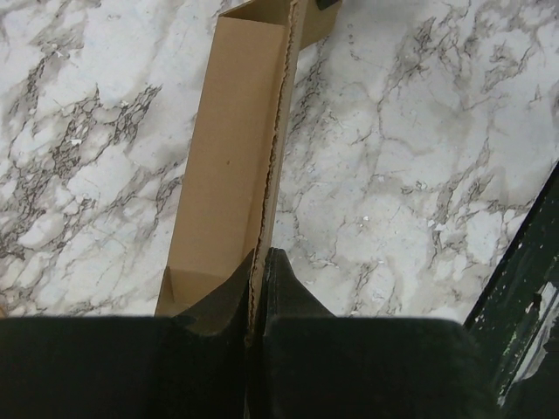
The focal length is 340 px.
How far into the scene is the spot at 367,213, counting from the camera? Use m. 0.337 meters
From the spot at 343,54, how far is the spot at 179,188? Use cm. 21.9 centimeters
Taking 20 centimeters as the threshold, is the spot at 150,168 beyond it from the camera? yes
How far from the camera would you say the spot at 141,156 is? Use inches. 12.4 inches
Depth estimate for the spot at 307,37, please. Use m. 0.309 meters
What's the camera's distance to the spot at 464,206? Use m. 0.353 meters
